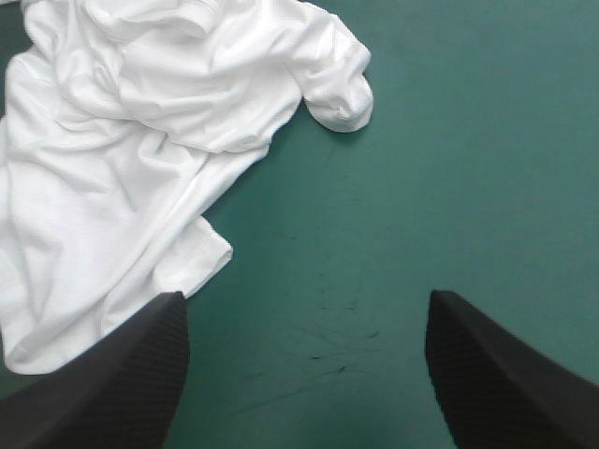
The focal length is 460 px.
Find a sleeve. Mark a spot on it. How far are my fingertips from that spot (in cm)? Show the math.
Where the fingertips would meet: pixel (303, 324), depth ≈ 12.2 cm
Sleeve: pixel (325, 58), depth ≈ 39.1 cm
Ahead = object depth − fingertip depth = 39.1 − 12.2 = 26.9 cm
Right of the fingertips ≈ 2.1 cm
Down from the fingertips ≈ -15.4 cm
Total distance = √(ahead² + right² + down²) = √(26.9² + 2.1² + (-15.4)²) = 31.1 cm
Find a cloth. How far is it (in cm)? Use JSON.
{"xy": [142, 103], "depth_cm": 37.4}
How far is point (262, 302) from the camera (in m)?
0.341
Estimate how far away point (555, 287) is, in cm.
32.7
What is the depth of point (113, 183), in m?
0.386
